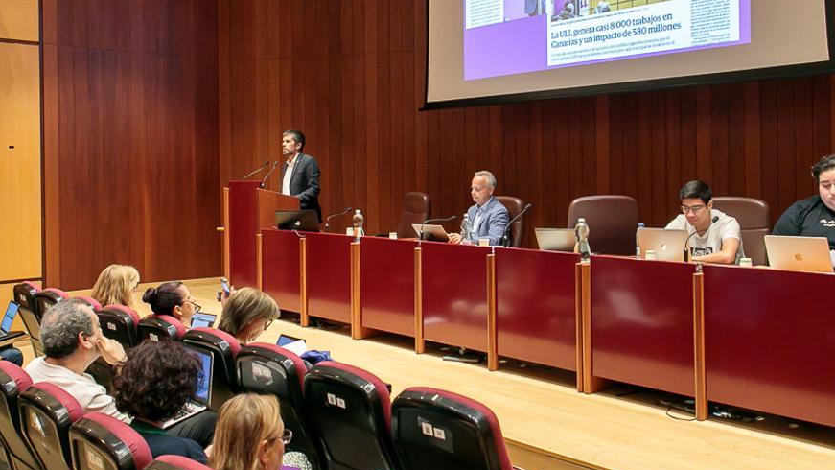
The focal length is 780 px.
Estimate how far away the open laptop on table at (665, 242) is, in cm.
340.0
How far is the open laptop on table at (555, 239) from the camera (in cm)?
389.5
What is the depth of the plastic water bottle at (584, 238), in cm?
357.4
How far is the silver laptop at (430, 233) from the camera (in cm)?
460.2
